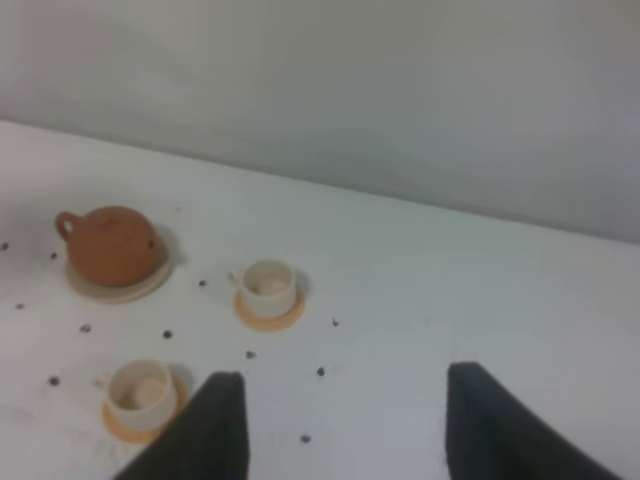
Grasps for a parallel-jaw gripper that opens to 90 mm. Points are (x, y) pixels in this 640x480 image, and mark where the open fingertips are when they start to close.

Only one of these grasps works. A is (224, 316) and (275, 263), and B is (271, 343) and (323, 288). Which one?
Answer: A

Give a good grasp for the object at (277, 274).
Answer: [[228, 300], [306, 293]]

